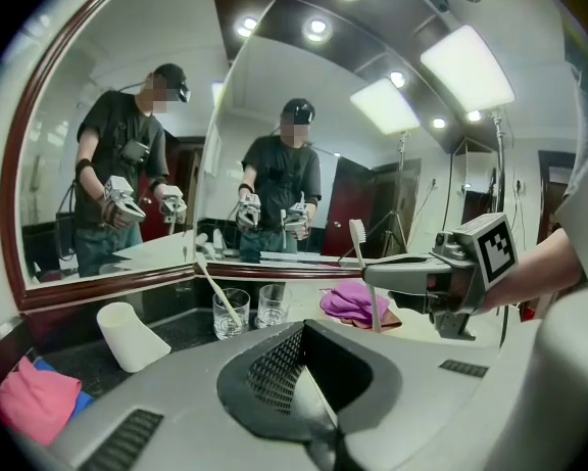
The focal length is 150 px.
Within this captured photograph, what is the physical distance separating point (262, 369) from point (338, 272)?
1.423 feet

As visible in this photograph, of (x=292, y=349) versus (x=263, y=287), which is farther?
(x=263, y=287)

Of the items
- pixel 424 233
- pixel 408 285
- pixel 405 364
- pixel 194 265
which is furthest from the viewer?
pixel 424 233

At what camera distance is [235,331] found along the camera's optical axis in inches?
11.04

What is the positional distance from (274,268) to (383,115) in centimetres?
115.6

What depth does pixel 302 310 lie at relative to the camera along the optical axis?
0.427 metres

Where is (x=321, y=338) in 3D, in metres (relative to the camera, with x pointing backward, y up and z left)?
(-0.080, -0.062, -0.016)

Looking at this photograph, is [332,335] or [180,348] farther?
[180,348]

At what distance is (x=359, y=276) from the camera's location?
0.484 metres

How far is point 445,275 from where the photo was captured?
4.90 inches

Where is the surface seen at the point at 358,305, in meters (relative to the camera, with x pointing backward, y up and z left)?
(-0.337, -0.174, -0.158)

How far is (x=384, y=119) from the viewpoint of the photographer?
0.803 meters

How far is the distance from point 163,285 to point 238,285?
174 millimetres

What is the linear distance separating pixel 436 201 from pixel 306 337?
1801 mm

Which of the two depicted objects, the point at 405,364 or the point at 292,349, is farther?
the point at 292,349

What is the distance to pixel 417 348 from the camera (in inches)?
1.87

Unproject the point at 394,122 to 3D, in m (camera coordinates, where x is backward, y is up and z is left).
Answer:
(-0.786, 0.778, -0.663)

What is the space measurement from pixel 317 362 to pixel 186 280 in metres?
0.359

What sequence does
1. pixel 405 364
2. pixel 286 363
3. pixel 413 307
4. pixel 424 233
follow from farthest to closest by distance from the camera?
pixel 424 233, pixel 413 307, pixel 286 363, pixel 405 364

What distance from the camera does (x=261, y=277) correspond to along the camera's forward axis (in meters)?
0.382

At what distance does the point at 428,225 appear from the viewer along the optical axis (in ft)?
4.023

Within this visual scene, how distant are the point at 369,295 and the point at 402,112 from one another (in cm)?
109.1

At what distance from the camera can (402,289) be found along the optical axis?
14.7 centimetres
